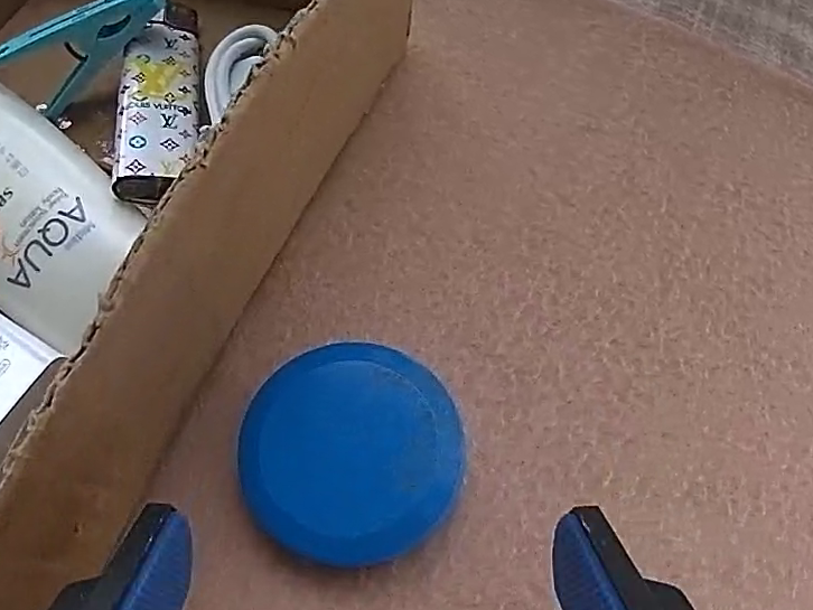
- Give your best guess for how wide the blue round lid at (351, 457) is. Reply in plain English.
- It's about 1.9 inches across.
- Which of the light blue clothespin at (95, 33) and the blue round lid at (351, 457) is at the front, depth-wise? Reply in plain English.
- The blue round lid, it seems.
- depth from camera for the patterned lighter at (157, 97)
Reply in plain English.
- Somewhere near 6.8 inches.
